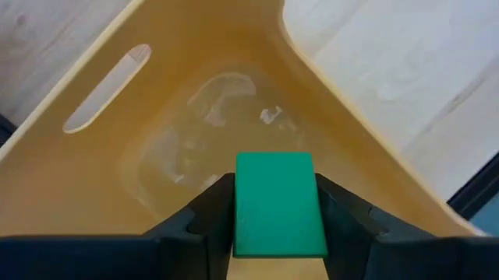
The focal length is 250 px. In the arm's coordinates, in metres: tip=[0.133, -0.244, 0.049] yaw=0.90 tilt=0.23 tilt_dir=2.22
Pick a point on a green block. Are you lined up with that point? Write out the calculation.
Green block: pixel (279, 228)
Spot straight below the gripper: (274, 186)
Error right in the picture ~ -0.001 m
Error up in the picture ~ -0.006 m
Picture right, in the arm's axes = (cos(yaw), sin(yaw)) = (cos(0.90), sin(0.90)) = (0.622, 0.783)
Picture up, in the arm's axes = (-sin(yaw), cos(yaw)) = (-0.783, 0.622)
Move = error right * picture right + error up * picture up = -0.001 * (0.622, 0.783) + (-0.006) * (-0.783, 0.622) = (0.004, -0.005) m
Target = tip + move = (0.133, -0.244) + (0.004, -0.005) = (0.137, -0.249) m
Length of the move = sqrt(0.004**2 + (-0.005)**2) = 0.006 m
Lined up (within 0.02 m)? 0.006 < 0.02, so yes
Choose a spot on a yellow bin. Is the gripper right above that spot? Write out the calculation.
Yellow bin: pixel (228, 94)
Spot straight below the gripper: (274, 186)
Error right in the picture ~ -0.021 m
Error up in the picture ~ 0.043 m
Picture right, in the arm's axes = (cos(yaw), sin(yaw)) = (cos(0.90), sin(0.90)) = (0.622, 0.783)
Picture up, in the arm's axes = (-sin(yaw), cos(yaw)) = (-0.783, 0.622)
Move = error right * picture right + error up * picture up = -0.021 * (0.622, 0.783) + 0.043 * (-0.783, 0.622) = (-0.047, 0.010) m
Target = tip + move = (0.133, -0.244) + (-0.047, 0.010) = (0.086, -0.234) m
Length of the move = sqrt((-0.047)**2 + 0.010**2) = 0.048 m
Lined up (within 0.02 m)? 0.048 >= 0.02, so no
